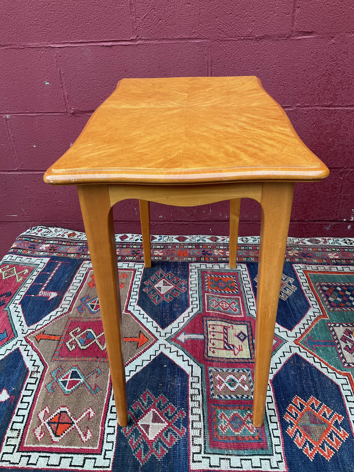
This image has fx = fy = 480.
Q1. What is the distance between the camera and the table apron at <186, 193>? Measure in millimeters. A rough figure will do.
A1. 764 mm or so.

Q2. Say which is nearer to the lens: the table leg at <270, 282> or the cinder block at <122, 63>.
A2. The table leg is closer.

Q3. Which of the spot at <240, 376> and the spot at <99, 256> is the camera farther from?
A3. Farther: the spot at <240, 376>

